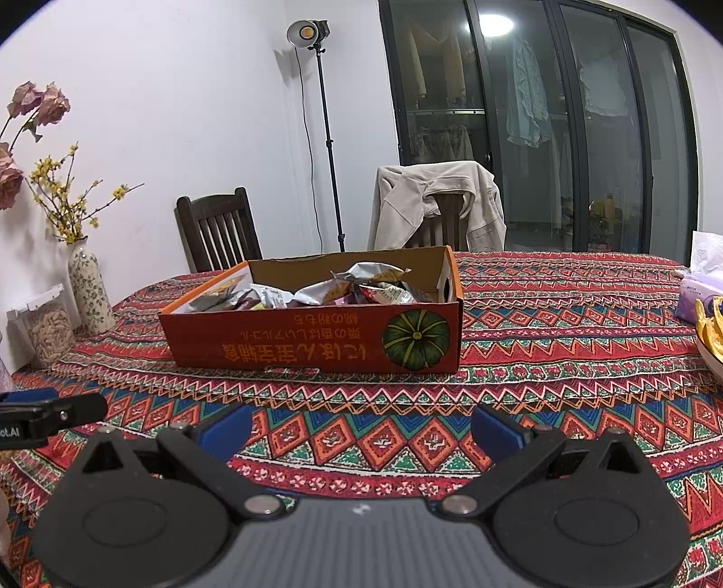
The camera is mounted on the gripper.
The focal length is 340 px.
the open red cardboard box at <316, 344> observed depth ... 30.6 cm
point <537, 86> observed depth ... 169.8 cm
point <613, 144> observed depth ... 150.9 cm
point <429, 311> observed depth ... 27.1 cm
point <178, 74> observed depth ... 76.1 cm
